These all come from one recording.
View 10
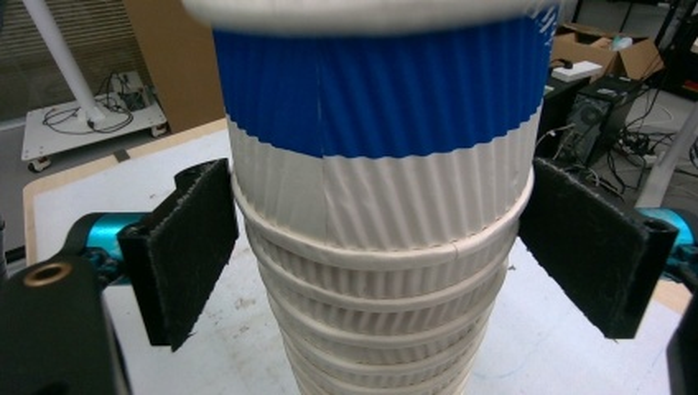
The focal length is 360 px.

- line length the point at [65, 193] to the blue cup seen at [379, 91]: 653 mm
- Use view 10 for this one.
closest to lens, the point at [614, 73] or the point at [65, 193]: The point at [65, 193]
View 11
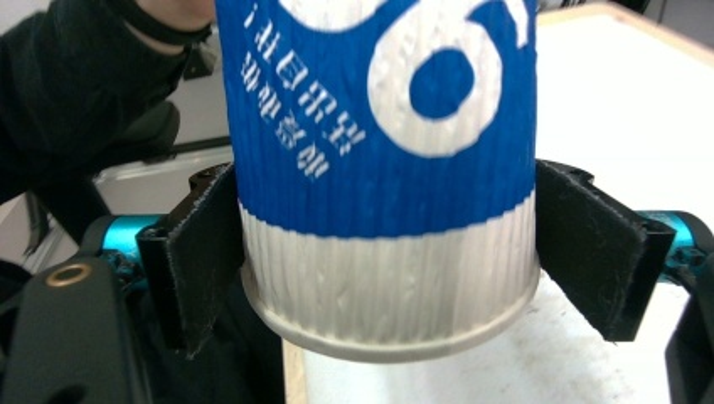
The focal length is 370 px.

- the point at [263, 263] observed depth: 85 mm
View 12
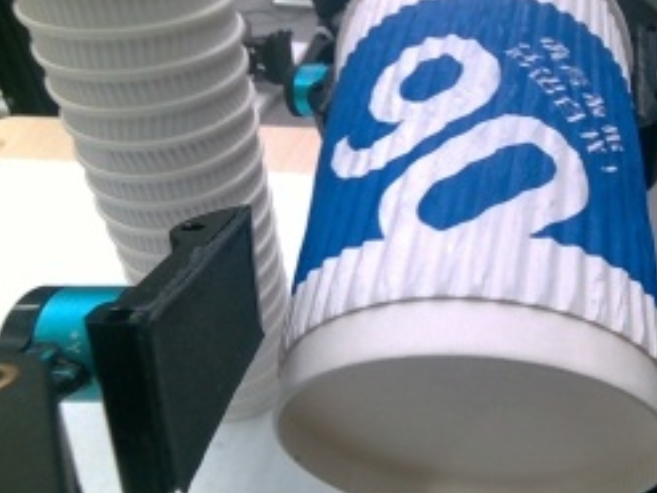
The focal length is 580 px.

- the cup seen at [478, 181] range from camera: 84 mm
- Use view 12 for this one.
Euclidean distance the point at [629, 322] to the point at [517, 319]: 17 mm
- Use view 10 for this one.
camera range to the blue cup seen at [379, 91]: 49 mm
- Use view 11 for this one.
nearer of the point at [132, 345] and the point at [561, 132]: The point at [132, 345]
